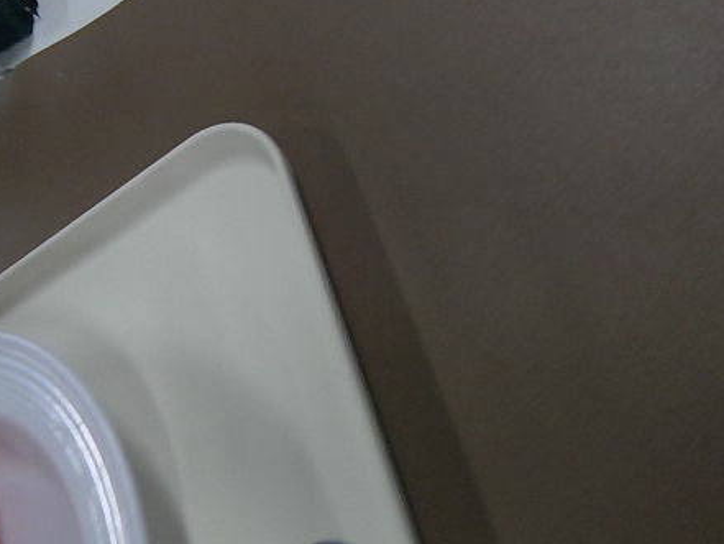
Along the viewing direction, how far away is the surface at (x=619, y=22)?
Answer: 24 centimeters
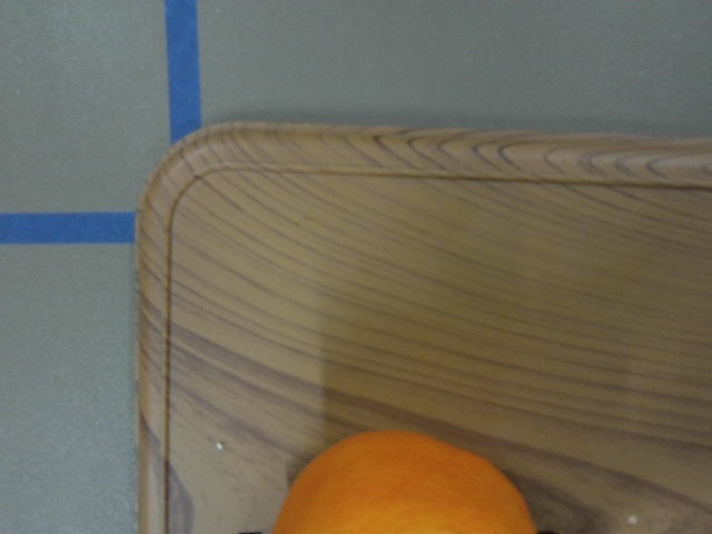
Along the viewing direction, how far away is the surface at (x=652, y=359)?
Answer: 14 centimeters
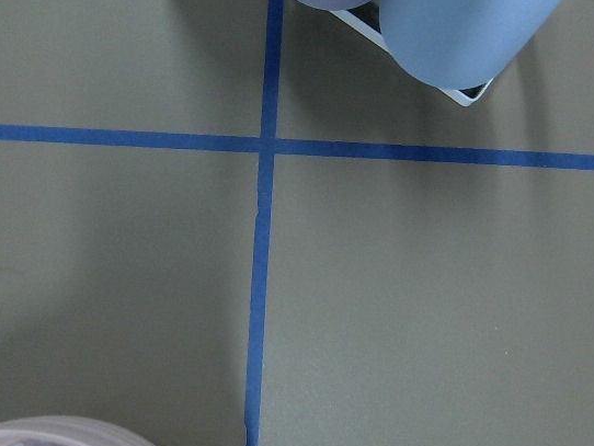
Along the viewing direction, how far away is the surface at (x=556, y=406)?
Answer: 33 centimeters
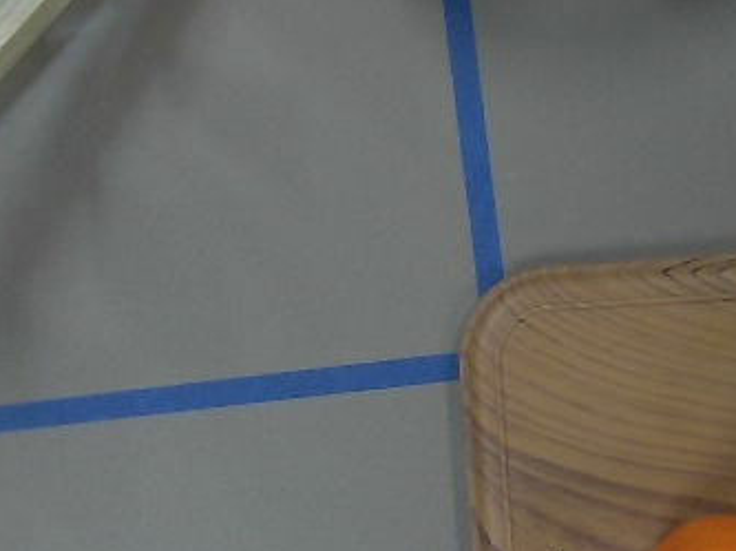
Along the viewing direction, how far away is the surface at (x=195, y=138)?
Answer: 38 centimeters
